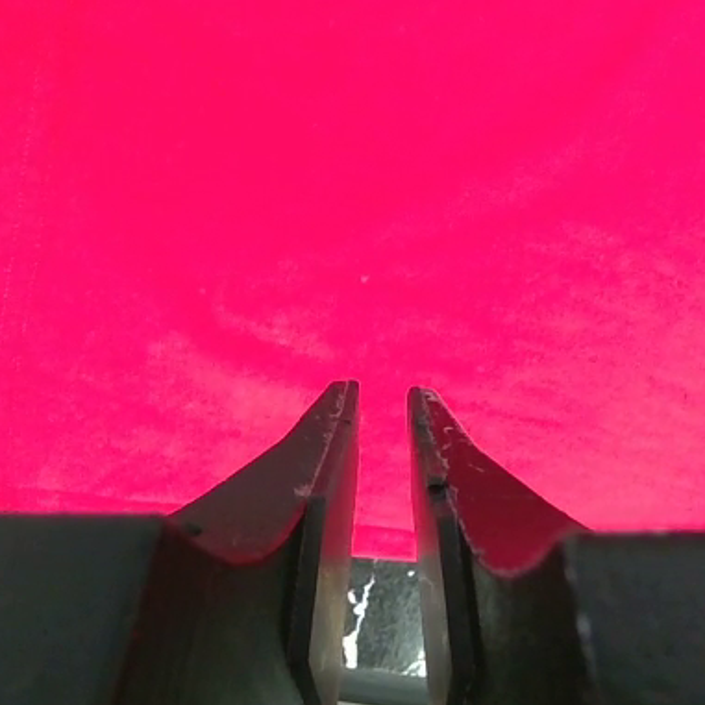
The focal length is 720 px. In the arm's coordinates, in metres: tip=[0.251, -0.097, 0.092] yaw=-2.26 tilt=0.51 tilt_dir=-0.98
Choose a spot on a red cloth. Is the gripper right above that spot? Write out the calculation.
Red cloth: pixel (587, 147)
Going straight down, the gripper lands at: (344, 274)
Gap right in the image ≈ 0.074 m
Gap up in the image ≈ 0.039 m
Image right, in the arm's axes = (cos(yaw), sin(yaw)) = (cos(-2.26), sin(-2.26)) = (-0.636, -0.772)
Image up, in the arm's axes = (-sin(yaw), cos(yaw)) = (0.772, -0.636)
Move = gap right · image right + gap up · image up = 0.074 · (-0.636, -0.772) + 0.039 · (0.772, -0.636) = (-0.017, -0.082) m
Target = tip + move = (0.251, -0.097) + (-0.017, -0.082) = (0.234, -0.179) m
Distance to move = √((-0.017)² + (-0.082)²) = 0.084 m
Lined up (within 0.02 m)? 0.084 ≥ 0.02, so no
